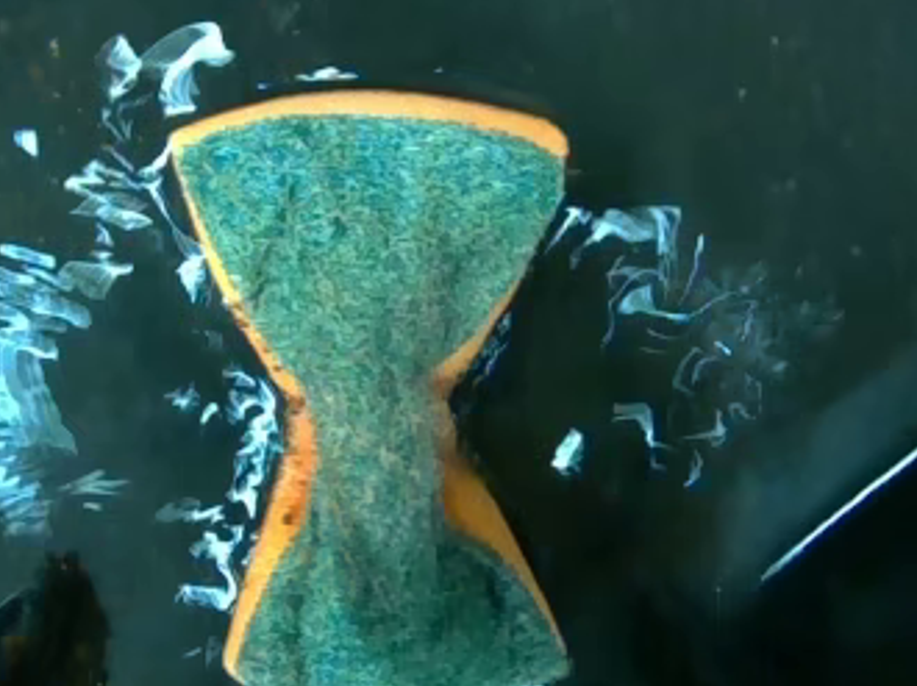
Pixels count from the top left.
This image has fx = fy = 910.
### how far do the fingers have to go forward to get to the sponge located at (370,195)
Answer in millimetres.
42

### What's the image-vertical offset of the sponge from the gripper's line in the wrist camera, in millimetres? Positive means down.
-32

### How far to the left or right of where the gripper is pointing is the sponge, in millimetres? Count right as positive.
+3

